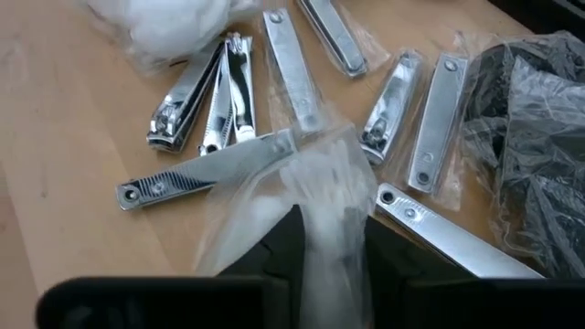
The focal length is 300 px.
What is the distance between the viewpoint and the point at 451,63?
154 mm

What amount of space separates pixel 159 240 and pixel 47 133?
84mm

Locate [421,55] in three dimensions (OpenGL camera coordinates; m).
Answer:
(0.074, 0.064, -0.170)

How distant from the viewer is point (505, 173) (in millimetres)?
123

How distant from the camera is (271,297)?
4.0 centimetres

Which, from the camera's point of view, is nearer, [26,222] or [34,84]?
[26,222]

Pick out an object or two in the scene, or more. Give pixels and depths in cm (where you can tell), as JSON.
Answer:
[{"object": "clear crinkled plastic wrapper", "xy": [320, 196]}, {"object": "flat silvery clipper", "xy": [196, 172], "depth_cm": 12.7}]

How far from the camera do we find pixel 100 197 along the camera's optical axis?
0.426ft

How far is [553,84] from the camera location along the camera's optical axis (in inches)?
5.38

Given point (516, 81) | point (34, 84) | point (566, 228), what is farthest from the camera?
point (34, 84)

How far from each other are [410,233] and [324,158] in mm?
48

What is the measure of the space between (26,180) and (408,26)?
0.223 m

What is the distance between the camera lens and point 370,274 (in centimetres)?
7.6

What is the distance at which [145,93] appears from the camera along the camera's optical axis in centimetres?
15.6

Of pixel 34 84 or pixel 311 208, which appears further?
pixel 34 84

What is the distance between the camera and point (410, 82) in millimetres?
153

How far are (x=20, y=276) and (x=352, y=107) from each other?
0.161 m

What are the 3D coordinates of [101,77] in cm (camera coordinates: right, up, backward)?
(-10.6, 4.9, -16.0)
